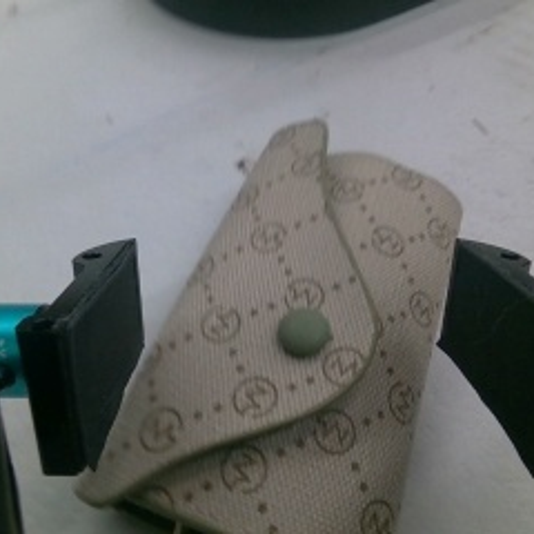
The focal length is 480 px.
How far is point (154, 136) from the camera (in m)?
0.181
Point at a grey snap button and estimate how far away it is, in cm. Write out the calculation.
Position in the image: (305, 332)
Edges: (279, 333), (330, 333)
Apparent size = 330 - 279 = 51 px
Real size ≈ 1.0 cm
Depth = focal length × real size / apparent size = 480 × 1.0 / 51 = 9.4 cm
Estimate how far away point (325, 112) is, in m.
0.186
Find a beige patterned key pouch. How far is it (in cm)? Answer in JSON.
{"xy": [259, 441], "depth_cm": 9.4}
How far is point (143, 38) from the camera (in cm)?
21.7
